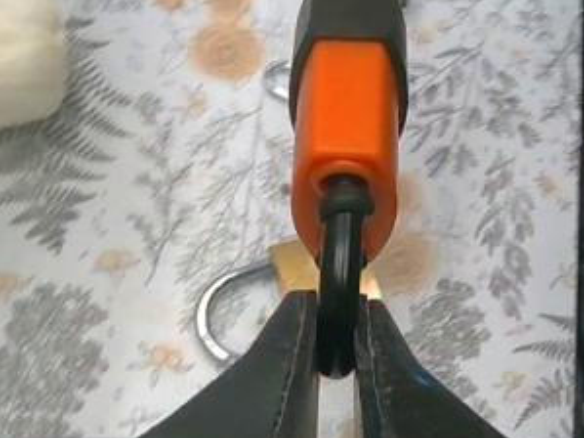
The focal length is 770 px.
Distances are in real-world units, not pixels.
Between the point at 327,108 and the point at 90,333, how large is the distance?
1.021ft

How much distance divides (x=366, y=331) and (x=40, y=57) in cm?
33.0

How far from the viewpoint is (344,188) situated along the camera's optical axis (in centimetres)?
13.0

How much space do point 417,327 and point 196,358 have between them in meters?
0.123

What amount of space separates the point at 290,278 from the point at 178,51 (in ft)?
0.553

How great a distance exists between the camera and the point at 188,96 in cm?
47.4

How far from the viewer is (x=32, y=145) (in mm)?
452

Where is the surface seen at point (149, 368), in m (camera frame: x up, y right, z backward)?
(-0.078, -0.074, -0.407)

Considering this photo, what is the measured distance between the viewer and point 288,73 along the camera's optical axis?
1.600 ft

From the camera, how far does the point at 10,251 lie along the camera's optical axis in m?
0.426

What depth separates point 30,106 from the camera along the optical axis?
41.5 cm

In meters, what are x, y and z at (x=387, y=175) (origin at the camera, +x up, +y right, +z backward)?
(0.008, 0.017, -0.131)

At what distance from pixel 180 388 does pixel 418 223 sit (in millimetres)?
166

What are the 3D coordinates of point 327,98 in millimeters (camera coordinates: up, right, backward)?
(21, 6, -134)

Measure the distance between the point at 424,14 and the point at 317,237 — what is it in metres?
0.412

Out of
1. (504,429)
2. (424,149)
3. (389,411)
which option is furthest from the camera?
(424,149)

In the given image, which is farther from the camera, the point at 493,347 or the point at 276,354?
the point at 493,347

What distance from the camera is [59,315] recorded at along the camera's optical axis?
16.31 inches

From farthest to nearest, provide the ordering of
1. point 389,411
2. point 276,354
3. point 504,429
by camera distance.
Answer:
point 504,429 > point 276,354 > point 389,411

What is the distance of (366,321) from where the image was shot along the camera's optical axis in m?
0.126

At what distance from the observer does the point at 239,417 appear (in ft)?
0.286

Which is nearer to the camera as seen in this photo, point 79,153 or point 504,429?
point 504,429

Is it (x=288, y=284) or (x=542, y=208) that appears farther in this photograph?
(x=542, y=208)
